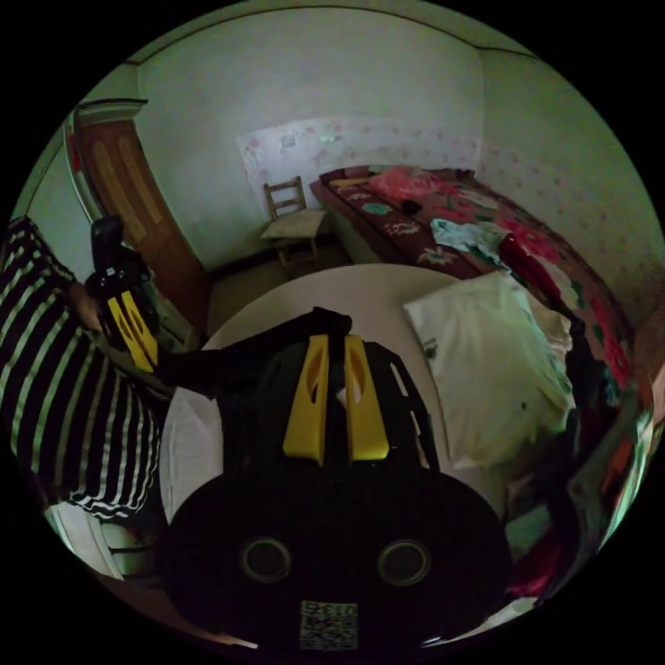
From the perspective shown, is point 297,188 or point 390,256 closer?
point 390,256

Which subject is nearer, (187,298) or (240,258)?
(187,298)

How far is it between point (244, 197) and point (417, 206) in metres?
1.89

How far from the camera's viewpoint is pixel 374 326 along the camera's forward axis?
1.912 ft

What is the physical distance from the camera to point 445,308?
46.1cm

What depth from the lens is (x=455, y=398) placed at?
40.9 cm

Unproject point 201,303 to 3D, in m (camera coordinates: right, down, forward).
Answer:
(-1.615, -0.438, 2.018)

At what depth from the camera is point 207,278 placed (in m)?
2.36

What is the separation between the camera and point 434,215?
111.6 cm

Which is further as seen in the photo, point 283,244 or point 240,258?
point 240,258

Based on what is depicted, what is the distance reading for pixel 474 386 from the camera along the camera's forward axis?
1.272ft

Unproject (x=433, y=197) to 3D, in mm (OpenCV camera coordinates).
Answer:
(891, -1287, 1351)

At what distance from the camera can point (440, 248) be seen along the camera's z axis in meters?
0.89

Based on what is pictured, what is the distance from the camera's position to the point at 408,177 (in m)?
1.24

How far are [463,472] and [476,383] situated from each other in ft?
0.71

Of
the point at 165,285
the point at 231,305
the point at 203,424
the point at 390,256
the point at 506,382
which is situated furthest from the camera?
the point at 231,305

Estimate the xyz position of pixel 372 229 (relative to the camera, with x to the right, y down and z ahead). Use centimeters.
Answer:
(24.0, -71.2, 113.4)

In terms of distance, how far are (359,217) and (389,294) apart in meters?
0.96

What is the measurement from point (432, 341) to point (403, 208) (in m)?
1.24

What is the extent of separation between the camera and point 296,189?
183.0 centimetres

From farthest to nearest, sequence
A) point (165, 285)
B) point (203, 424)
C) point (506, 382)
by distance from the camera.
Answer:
point (165, 285) → point (203, 424) → point (506, 382)

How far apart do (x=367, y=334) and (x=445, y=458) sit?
396mm

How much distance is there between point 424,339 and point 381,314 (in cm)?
16.4
